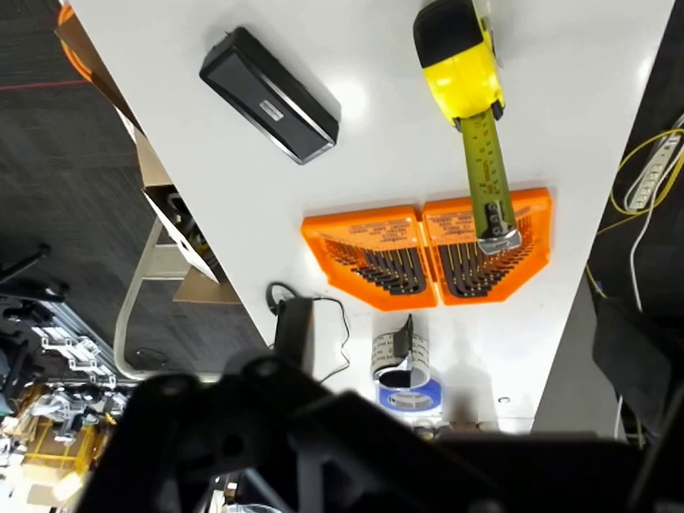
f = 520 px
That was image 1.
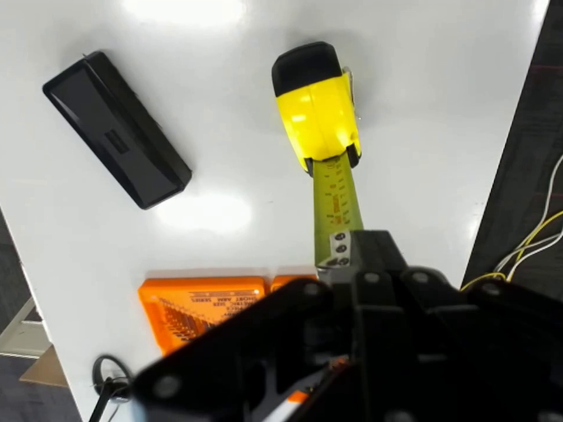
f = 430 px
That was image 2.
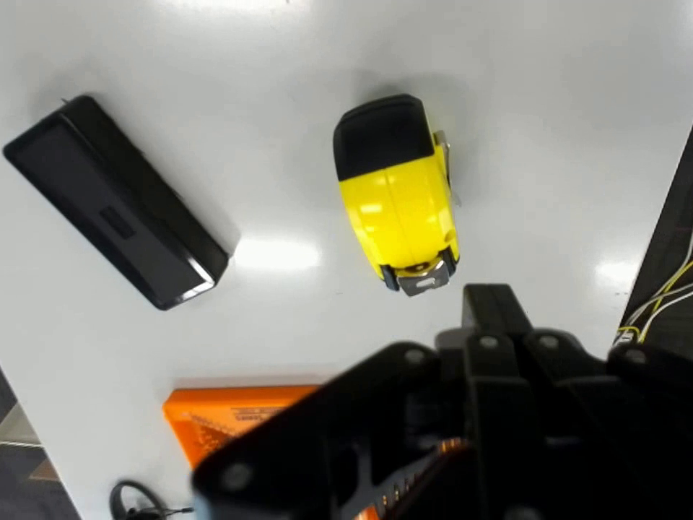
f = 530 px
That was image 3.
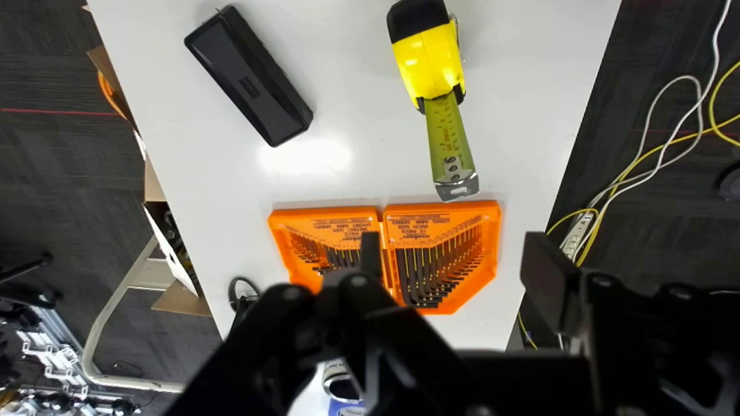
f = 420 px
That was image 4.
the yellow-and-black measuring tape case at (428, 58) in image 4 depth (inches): 12
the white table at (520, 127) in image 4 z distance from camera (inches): 16
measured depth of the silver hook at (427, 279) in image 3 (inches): 9
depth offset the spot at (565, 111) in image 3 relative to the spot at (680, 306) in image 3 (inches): -50
